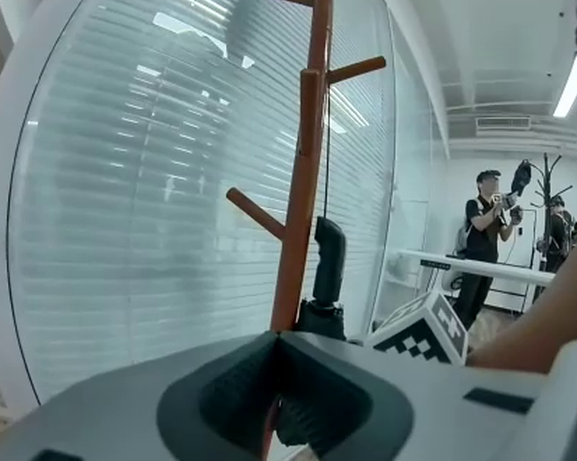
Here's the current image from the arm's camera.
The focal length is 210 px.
- Give me the depth of the peg at (354,70).
- about 23.7 cm
- What's the camera's distance to the spot at pixel (282,250)?
- about 25.4 cm
- need distance the spot at pixel (119,77) to the peg at (354,70)
- about 31.3 cm
- What's the camera depth reading for the spot at pixel (330,228)?
- about 24.3 cm
- Between the spot at pixel (382,127) and the spot at pixel (104,190), which is at greater depth?
- the spot at pixel (382,127)
- dist the spot at pixel (382,127) to the spot at pixel (196,179)?
- about 80.2 cm
- How much distance lies between the spot at pixel (282,250) and the spot at pixel (154,231), point to point?
- about 18.2 cm
- What's the straight distance from the spot at pixel (104,190) over to the spot at pixel (330,228)?
- about 28.3 cm
